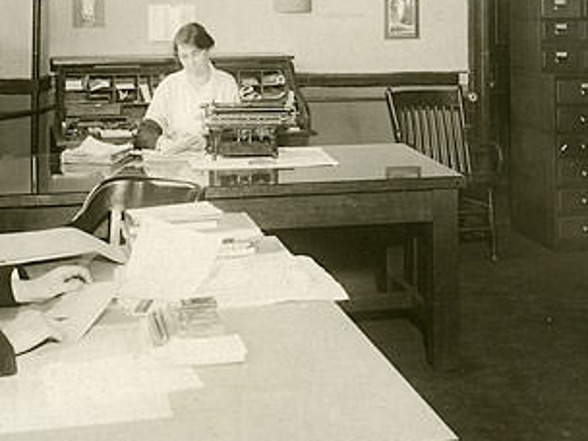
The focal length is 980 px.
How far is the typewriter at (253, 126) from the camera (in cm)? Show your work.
Edge pixels: (204, 131), (302, 129)
Physical size ≈ 36.9 cm
Size in the image = √((302 - 204)² + (131 - 129)²) = 98 px
Distance = focal length · physical size / size in the image = 980 · 36.9 / 98 = 369.0 cm
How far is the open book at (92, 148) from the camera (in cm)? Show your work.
Edge pixels: (64, 150), (132, 149)
Physical size ≈ 25.4 cm
Size in the image = √((132 - 64)² + (150 - 149)²) = 68 px
Distance = focal length · physical size / size in the image = 980 · 25.4 / 68 = 366.1 cm
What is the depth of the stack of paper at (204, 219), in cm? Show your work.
Edge pixels: (123, 220), (264, 234)
Physical size ≈ 33.6 cm
Size in the image = √((264 - 123)² + (234 - 220)²) = 142 px
Distance = focal length · physical size / size in the image = 980 · 33.6 / 142 = 231.9 cm
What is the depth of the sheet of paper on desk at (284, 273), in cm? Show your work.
Edge pixels: (201, 292), (340, 284)
Physical size ≈ 28.2 cm
Size in the image = √((340 - 201)² + (292 - 284)²) = 139 px
Distance = focal length · physical size / size in the image = 980 · 28.2 / 139 = 198.8 cm
